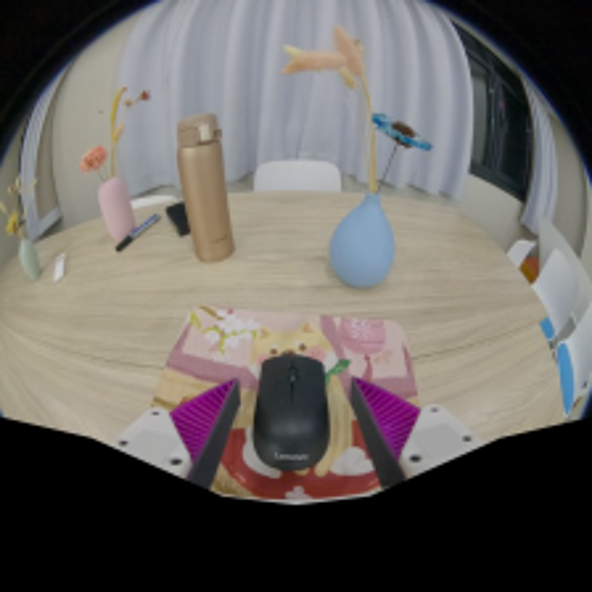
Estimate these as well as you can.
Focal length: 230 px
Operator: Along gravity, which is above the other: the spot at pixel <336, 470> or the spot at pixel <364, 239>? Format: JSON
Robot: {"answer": "spot at pixel <364, 239>"}
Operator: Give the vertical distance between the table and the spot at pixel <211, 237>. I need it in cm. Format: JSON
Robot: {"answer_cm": 4.4}
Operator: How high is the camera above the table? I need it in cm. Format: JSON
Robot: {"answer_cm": 20.6}
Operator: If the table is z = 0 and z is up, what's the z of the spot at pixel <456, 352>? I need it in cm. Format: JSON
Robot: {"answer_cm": 0.0}
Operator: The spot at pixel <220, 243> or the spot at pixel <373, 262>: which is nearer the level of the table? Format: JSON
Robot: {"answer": "spot at pixel <220, 243>"}
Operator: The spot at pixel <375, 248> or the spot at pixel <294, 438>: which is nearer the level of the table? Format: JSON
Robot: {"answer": "spot at pixel <294, 438>"}
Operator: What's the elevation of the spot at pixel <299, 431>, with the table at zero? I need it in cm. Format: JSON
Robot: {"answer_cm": 3.8}
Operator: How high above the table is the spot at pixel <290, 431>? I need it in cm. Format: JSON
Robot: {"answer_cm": 3.8}
